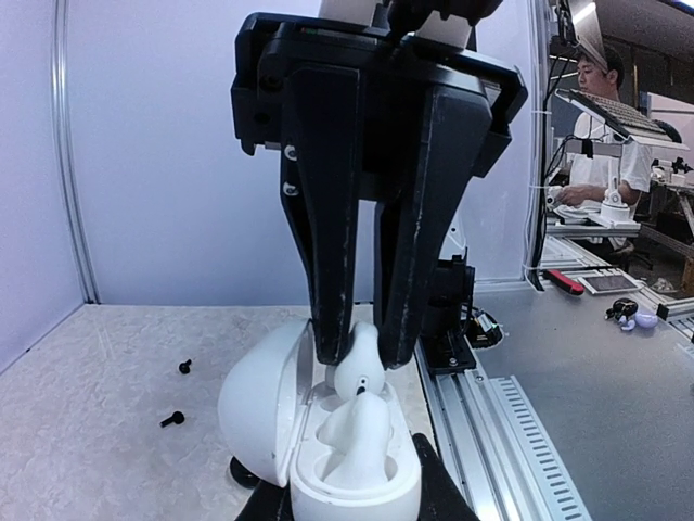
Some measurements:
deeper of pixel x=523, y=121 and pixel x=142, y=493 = Pixel x=523, y=121.
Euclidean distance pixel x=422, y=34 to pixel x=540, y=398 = 0.460m.
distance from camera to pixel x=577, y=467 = 0.312m.
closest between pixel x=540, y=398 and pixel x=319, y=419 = Pixel x=319, y=419.
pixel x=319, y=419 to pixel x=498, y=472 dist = 0.343m.
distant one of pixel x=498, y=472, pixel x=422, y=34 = Pixel x=498, y=472.
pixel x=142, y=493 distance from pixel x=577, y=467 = 0.452m.
